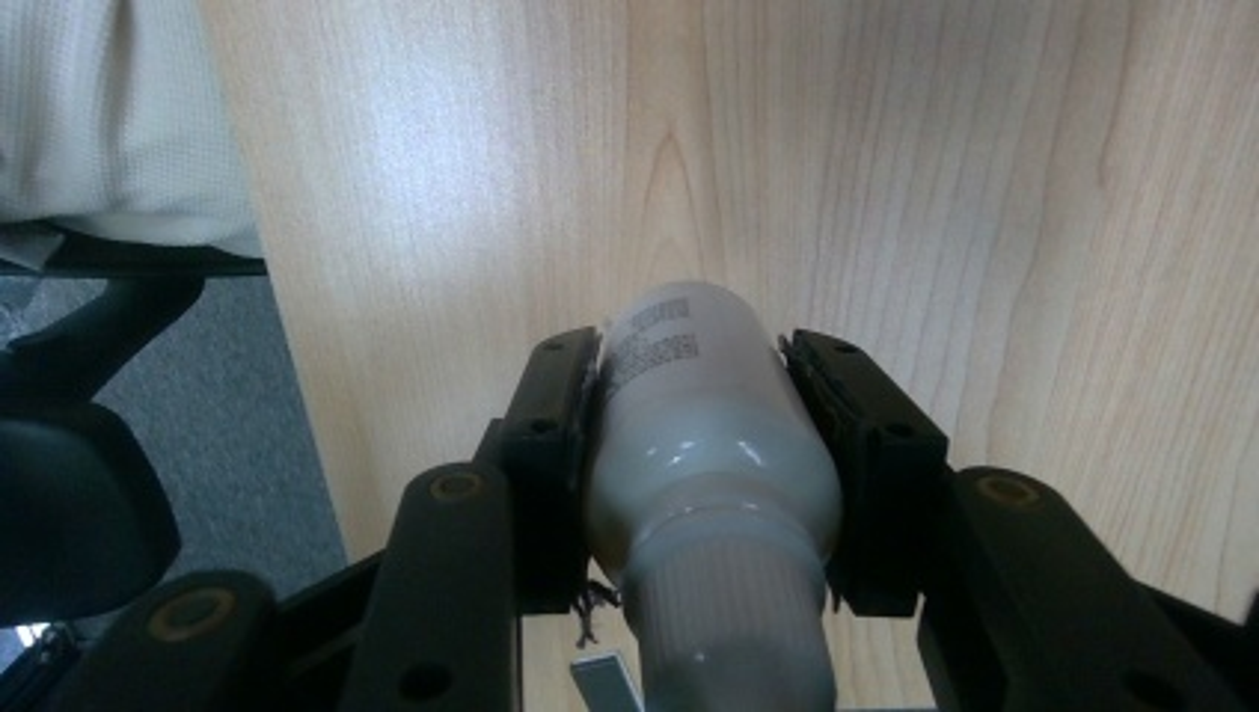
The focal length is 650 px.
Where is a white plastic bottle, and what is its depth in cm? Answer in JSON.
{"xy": [714, 482], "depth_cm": 7.1}
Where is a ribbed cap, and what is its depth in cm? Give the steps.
Location: (723, 574)
Edges: (631, 625), (820, 607)
Size in the image = sqrt((820 - 631)^2 + (625 - 607)^2) = 190 px
Actual size: about 1.9 cm
Depth = focal length * actual size / size in the image = 650 * 1.9 / 190 = 6.5 cm
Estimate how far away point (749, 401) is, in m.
0.08
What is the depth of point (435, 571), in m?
0.06
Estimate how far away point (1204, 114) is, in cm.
18.3
